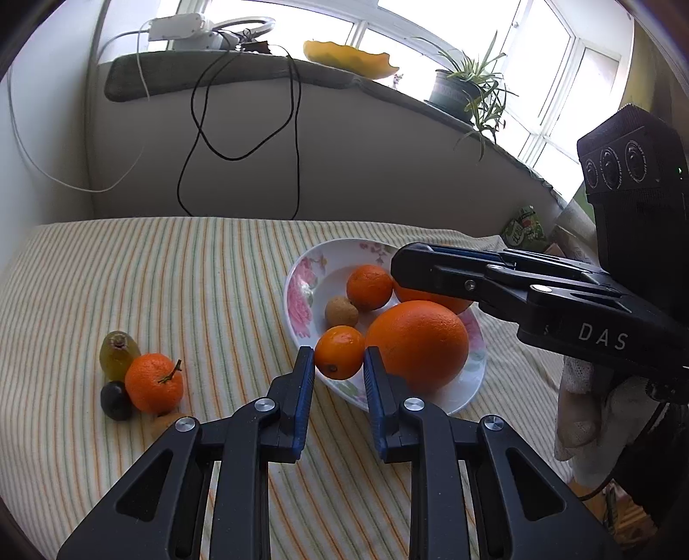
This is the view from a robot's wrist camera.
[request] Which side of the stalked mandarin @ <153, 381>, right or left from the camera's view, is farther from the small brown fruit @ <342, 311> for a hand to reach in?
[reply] Left
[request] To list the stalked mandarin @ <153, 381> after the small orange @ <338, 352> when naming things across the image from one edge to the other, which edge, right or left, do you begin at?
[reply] Right
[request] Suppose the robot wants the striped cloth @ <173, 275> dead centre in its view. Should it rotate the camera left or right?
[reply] Left
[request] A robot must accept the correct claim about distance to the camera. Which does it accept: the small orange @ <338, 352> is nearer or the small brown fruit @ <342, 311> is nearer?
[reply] The small orange is nearer
